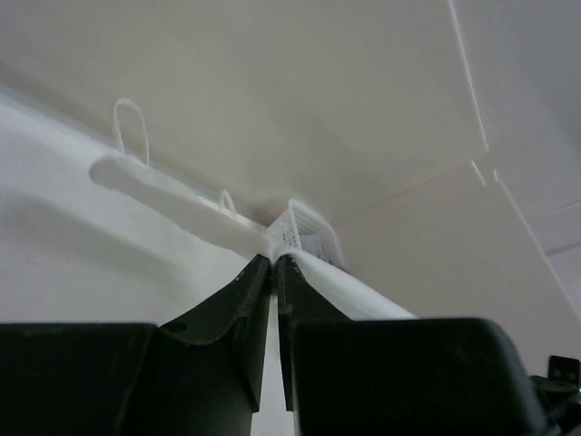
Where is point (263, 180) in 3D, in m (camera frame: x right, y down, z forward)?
(-0.044, -0.093, 0.774)

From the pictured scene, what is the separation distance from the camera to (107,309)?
18.18 inches

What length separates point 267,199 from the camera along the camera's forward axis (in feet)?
2.771

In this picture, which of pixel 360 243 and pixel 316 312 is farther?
pixel 360 243

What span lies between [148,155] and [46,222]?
231mm

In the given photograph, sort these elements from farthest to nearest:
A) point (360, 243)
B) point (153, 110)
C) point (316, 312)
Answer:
point (360, 243) > point (153, 110) > point (316, 312)

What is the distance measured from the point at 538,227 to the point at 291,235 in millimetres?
1064

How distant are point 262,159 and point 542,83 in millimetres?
547

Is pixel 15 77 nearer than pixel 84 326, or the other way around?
pixel 84 326

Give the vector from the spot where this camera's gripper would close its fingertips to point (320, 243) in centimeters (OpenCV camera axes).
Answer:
(10.6, 4.2, 84.7)

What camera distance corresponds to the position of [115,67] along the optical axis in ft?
1.543

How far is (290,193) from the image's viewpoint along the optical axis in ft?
2.760

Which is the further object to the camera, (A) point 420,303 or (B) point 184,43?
(A) point 420,303

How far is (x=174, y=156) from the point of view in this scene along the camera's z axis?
649 mm

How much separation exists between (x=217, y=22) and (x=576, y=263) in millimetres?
1959

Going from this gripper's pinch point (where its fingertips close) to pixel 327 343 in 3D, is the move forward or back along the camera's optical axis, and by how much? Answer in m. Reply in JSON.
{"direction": "back", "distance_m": 0.112}

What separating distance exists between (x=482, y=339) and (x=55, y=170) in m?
0.563

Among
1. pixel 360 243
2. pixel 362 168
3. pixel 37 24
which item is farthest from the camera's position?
pixel 360 243

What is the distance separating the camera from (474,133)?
75.1 centimetres

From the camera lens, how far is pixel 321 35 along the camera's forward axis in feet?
1.581

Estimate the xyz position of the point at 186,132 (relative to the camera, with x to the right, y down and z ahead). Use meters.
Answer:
(-0.165, -0.155, 0.601)

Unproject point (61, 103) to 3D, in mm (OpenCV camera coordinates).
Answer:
(-320, -172, 503)

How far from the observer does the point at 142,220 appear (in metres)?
0.576

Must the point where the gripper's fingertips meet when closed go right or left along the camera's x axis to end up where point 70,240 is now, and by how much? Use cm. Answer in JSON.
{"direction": "left", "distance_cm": 27.3}

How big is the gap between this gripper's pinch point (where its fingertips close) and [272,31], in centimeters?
41.4

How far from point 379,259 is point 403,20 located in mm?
596

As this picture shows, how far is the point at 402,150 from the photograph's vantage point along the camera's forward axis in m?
0.759
